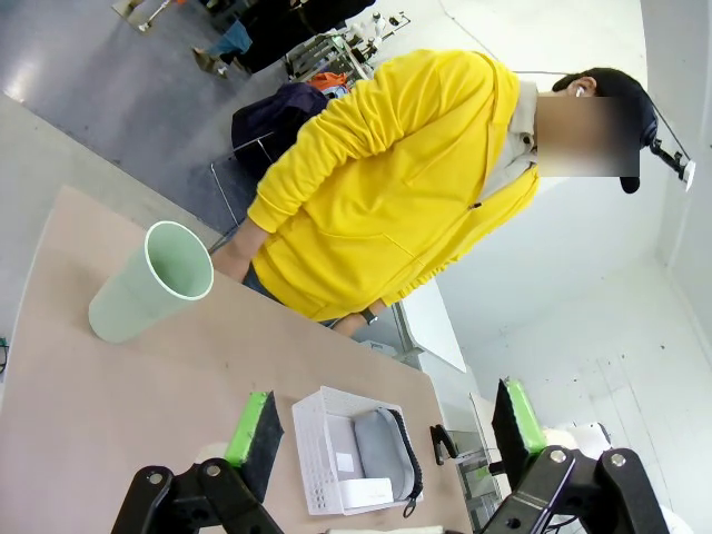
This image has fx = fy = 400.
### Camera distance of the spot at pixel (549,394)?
The distance from the camera to the spot at pixel (549,394) is 331 centimeters.

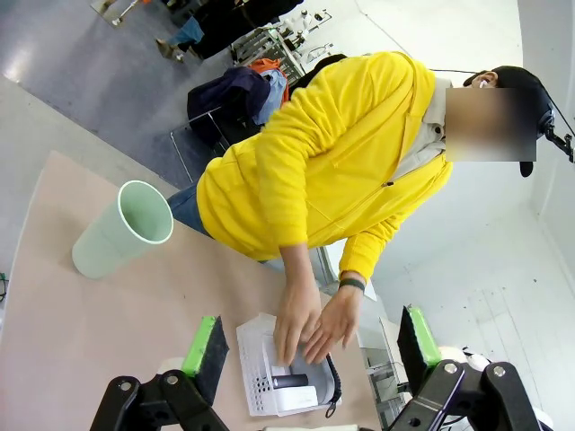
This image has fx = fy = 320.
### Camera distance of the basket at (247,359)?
The distance from the camera to the basket at (247,359) is 62 centimeters.

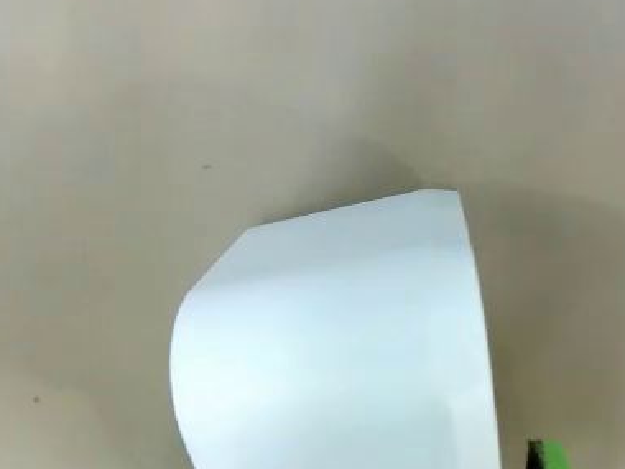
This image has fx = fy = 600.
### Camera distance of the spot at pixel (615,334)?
The distance from the camera to the spot at pixel (615,334) is 14 centimeters.

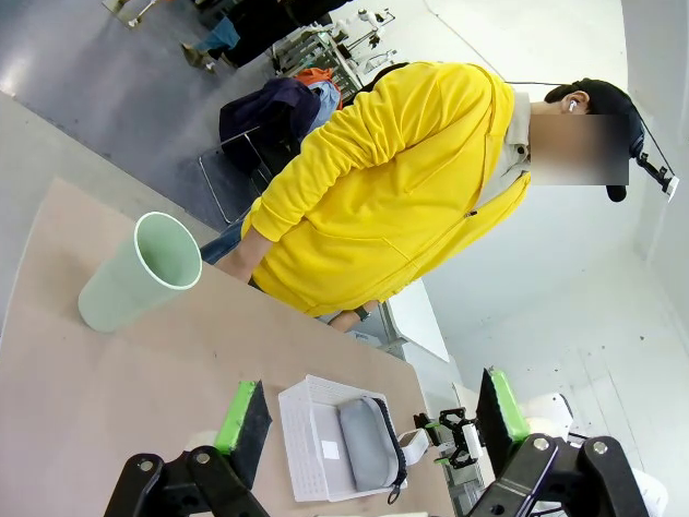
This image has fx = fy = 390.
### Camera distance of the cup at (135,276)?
The distance from the camera to the cup at (135,276) is 35 centimeters.

